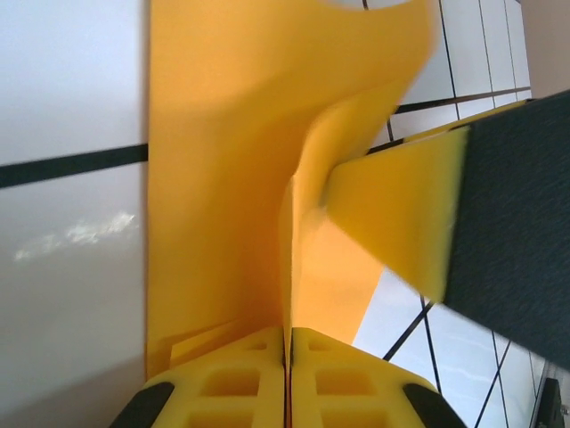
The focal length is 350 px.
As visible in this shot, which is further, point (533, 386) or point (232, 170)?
point (533, 386)

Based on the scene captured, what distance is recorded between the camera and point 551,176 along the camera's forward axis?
0.060m

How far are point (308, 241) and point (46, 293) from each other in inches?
2.76

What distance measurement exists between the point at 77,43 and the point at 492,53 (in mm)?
348

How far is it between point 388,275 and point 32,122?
136mm

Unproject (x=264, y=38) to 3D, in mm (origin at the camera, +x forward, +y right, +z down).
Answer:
(106, -6, -54)

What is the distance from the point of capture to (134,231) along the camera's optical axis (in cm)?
7.7

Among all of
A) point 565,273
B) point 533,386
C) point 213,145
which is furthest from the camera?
point 533,386

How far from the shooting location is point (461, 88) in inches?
9.52

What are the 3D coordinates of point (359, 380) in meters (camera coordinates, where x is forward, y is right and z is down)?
(0.070, 0.015, 0.033)

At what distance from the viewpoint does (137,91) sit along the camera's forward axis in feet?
0.259

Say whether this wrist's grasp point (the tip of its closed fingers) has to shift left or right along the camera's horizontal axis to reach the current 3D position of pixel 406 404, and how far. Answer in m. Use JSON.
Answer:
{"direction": "right", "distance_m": 0.019}

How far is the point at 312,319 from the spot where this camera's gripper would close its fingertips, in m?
0.022

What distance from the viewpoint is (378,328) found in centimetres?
14.5

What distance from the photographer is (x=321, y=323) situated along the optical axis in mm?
117

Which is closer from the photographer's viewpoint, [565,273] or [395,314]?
[565,273]

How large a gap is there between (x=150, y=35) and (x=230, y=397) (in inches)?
3.13

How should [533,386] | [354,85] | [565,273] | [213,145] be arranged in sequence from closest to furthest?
[565,273], [213,145], [354,85], [533,386]

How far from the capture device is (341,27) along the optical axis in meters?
0.135

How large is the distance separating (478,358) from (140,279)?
23.7cm

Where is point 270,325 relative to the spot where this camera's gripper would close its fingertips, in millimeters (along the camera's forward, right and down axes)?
(9, -5, -2)

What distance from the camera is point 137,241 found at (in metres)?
0.077

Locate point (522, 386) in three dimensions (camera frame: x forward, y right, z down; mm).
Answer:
(311, 213, 152)

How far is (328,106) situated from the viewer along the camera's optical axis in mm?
126

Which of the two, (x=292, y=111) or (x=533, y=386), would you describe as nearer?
(x=292, y=111)

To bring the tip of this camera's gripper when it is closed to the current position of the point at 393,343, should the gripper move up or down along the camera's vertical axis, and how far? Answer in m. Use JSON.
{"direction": "down", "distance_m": 0.021}
